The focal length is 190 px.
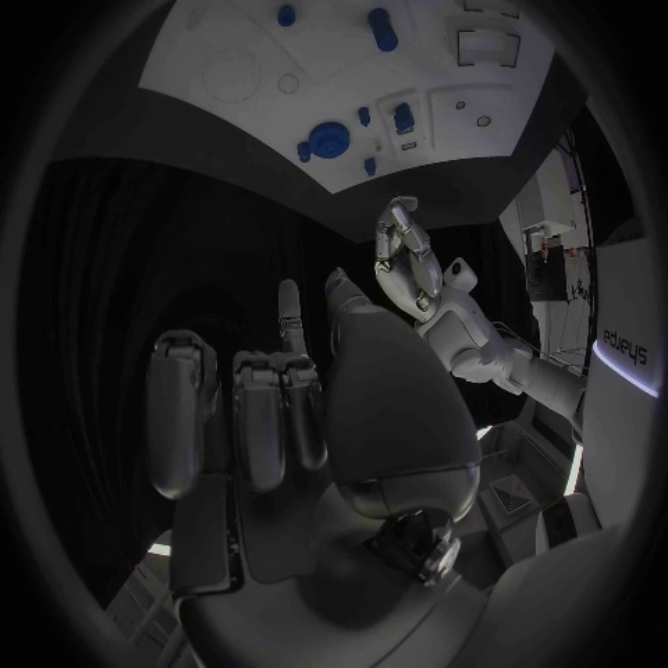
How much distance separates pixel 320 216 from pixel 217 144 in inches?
14.94

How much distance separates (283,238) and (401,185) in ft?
1.908

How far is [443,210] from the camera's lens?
489mm

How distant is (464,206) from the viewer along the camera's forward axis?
1.437 ft

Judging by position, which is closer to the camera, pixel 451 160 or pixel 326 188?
pixel 451 160

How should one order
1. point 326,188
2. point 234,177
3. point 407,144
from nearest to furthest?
point 407,144 → point 234,177 → point 326,188

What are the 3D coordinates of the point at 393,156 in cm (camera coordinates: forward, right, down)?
(27.1, 11.5, -25.8)

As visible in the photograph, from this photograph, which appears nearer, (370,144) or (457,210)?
(370,144)

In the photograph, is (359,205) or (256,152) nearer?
(256,152)

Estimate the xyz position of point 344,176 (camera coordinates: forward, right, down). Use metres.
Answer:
(0.333, 0.030, -0.260)

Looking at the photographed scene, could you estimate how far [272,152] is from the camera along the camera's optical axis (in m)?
0.240

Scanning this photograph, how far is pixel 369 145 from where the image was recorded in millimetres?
245

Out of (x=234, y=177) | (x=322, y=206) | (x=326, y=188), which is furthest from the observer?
(x=322, y=206)

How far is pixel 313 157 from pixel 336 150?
0.060 m

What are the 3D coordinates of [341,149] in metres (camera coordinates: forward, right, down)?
(0.231, 0.018, -0.223)

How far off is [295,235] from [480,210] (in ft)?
2.617

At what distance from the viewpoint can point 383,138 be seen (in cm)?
22.8

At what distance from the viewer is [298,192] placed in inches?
15.22

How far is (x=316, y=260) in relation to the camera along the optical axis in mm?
1000

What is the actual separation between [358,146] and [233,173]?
0.223 m

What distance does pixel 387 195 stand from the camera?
0.423 meters

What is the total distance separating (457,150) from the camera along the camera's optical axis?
0.735 ft
